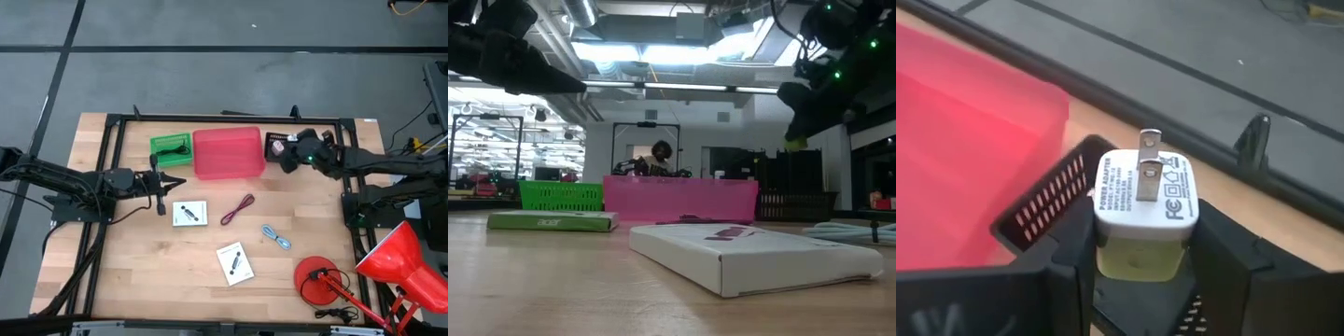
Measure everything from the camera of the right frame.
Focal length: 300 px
1. Range to the red bin at (926, 159)? Reply in plain English.
That's 273 millimetres.
2. If I'm looking through this camera, how far away is the point at (959, 81)? Reply in plain English.
308 millimetres, roughly.
3. Would the point at (1165, 145) be more than 160 millimetres from the camera in this shot? Write 1 for yes and 0 for no.
1
4. Distance from the point at (1331, 223) to the red bin at (926, 159)? Reply in plain English.
About 379 millimetres.
